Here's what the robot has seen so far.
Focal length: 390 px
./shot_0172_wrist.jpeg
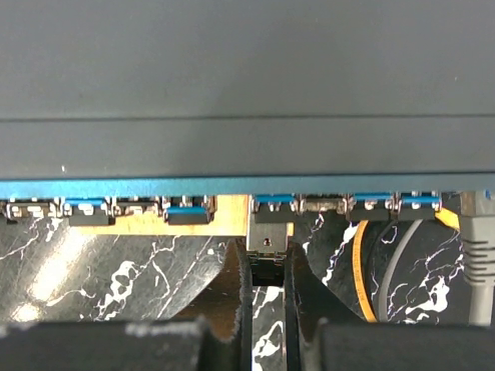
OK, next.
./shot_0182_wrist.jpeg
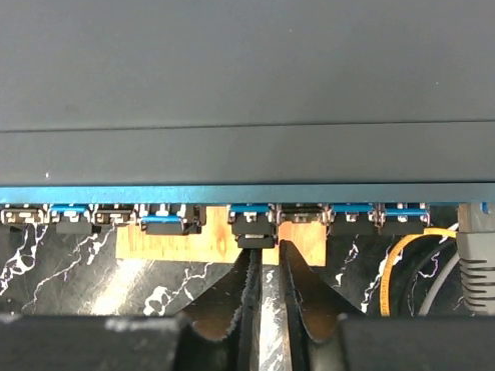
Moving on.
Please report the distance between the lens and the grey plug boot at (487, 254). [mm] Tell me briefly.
About 104 mm.

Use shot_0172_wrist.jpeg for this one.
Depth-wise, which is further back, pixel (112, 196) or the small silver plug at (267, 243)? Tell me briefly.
The small silver plug at (267, 243) is farther.

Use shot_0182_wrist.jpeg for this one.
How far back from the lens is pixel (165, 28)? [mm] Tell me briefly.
About 113 mm.

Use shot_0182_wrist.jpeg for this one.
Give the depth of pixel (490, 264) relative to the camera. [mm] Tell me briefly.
The camera is 103 mm from pixel (490, 264).

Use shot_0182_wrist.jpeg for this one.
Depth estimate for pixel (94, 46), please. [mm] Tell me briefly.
Maybe 116 mm.

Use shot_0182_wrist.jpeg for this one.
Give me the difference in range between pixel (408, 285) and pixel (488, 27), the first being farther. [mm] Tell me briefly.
About 296 mm.

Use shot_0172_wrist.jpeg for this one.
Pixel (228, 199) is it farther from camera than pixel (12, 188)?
Yes

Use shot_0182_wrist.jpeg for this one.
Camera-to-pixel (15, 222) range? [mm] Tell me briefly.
I'd say 125 mm.

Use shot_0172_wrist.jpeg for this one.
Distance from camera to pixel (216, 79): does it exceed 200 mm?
No

